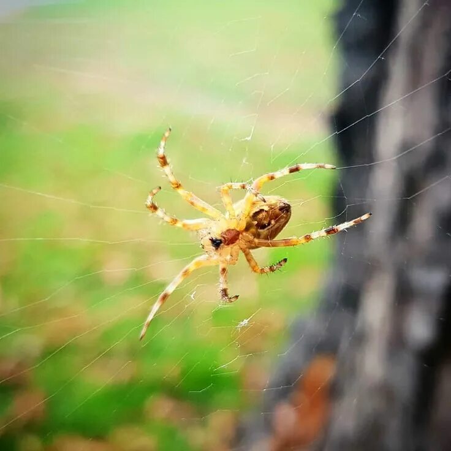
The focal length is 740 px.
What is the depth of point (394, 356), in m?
0.103
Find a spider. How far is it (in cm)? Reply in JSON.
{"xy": [235, 227], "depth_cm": 9.5}
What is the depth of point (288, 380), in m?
0.120
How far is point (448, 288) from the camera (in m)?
0.095
